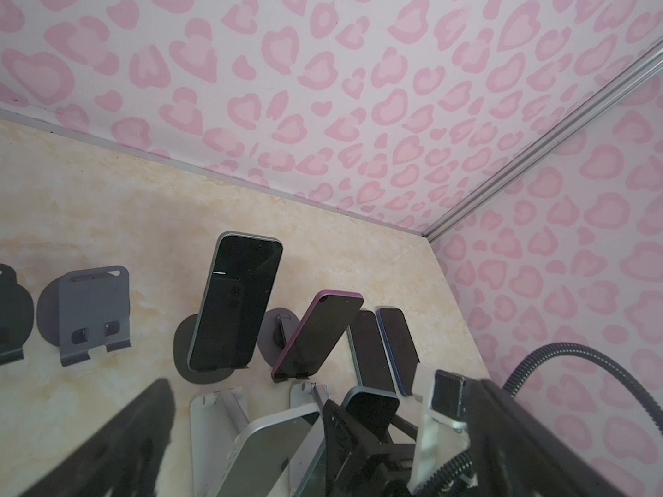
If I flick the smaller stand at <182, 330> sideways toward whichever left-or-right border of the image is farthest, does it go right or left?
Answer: right
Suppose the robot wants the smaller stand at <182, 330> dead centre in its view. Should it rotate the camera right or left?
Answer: left
